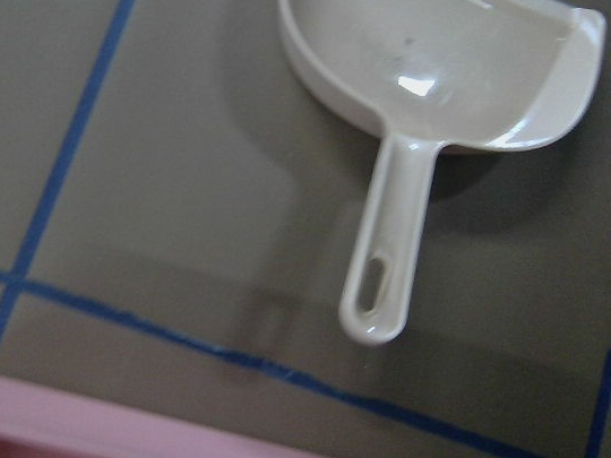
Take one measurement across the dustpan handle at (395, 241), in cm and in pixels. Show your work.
Physical size ≈ 3.6 cm
Edges: (357, 234), (417, 246)
Apparent size = √((417 - 357)² + (246 - 234)²) = 61 px
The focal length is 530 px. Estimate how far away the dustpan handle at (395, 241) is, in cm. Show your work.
Distance = focal length · physical size / apparent size = 530 · 3.6 / 61 = 31.3 cm
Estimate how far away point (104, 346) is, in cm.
32.9
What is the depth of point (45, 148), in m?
0.338
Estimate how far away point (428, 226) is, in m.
0.363
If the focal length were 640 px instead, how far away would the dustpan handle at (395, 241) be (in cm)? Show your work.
Distance = focal length · physical size / apparent size = 640 · 3.6 / 61 = 37.8 cm
